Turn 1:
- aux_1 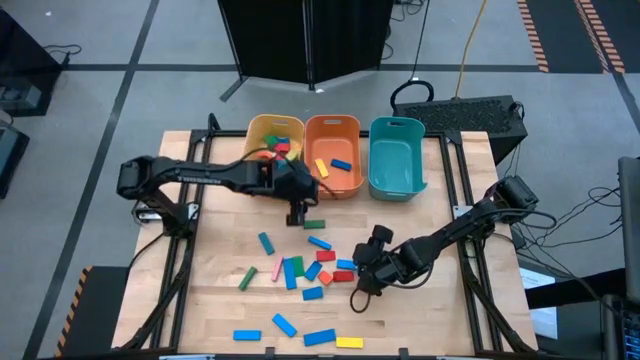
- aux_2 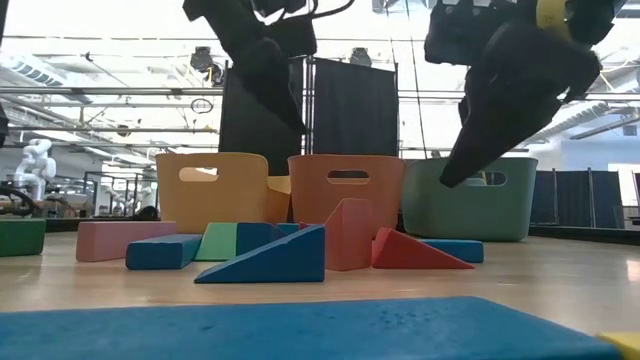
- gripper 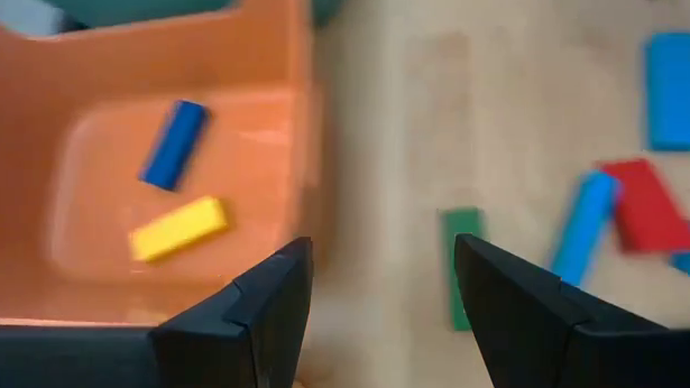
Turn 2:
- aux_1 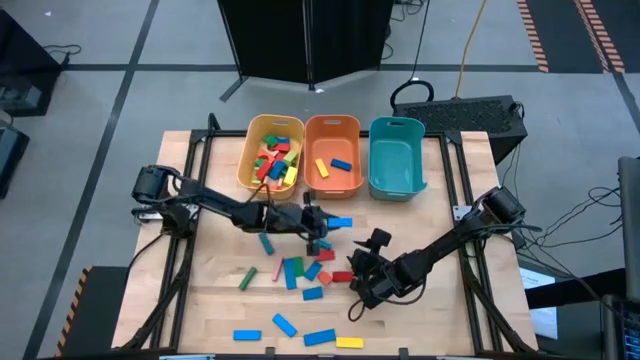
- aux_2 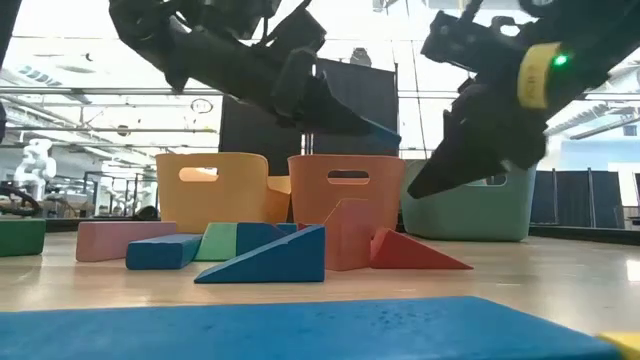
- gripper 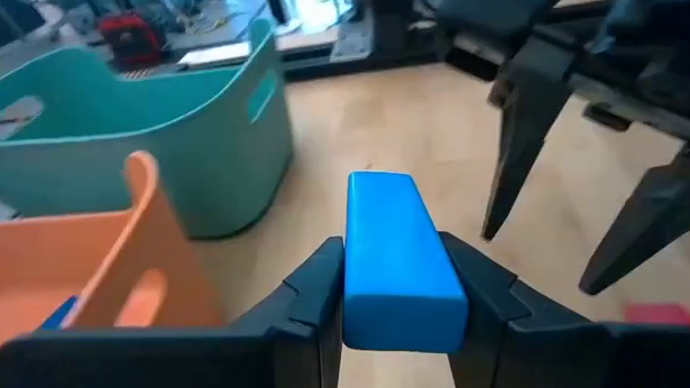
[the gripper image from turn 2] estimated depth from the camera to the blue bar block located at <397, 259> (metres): 0.081
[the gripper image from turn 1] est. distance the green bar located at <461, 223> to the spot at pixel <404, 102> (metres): 0.100
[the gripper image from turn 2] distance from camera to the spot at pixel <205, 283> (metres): 0.219
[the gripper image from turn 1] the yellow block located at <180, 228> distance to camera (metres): 0.264
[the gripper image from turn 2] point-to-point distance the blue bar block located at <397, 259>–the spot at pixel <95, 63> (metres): 0.444
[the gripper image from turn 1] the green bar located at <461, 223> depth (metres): 0.227
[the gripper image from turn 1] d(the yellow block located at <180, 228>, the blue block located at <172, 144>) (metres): 0.068
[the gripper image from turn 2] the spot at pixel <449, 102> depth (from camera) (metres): 0.385
